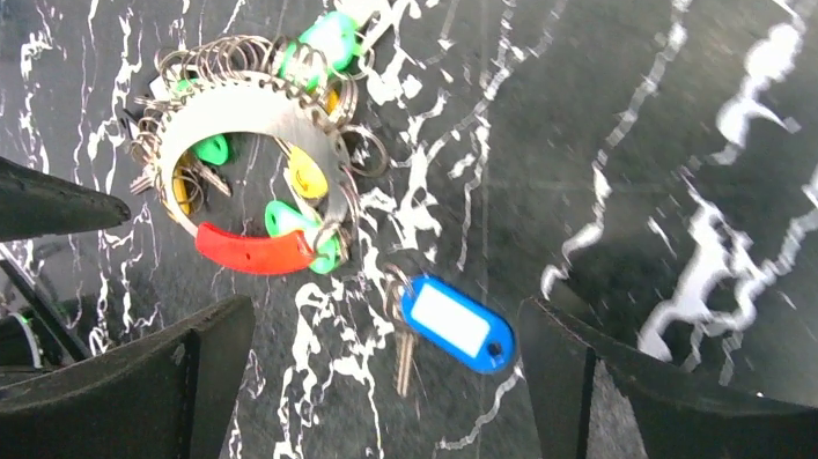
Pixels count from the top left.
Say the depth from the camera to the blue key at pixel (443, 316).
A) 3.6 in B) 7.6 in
B
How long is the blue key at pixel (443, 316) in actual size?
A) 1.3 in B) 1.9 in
B
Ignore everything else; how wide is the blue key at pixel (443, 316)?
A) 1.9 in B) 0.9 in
B
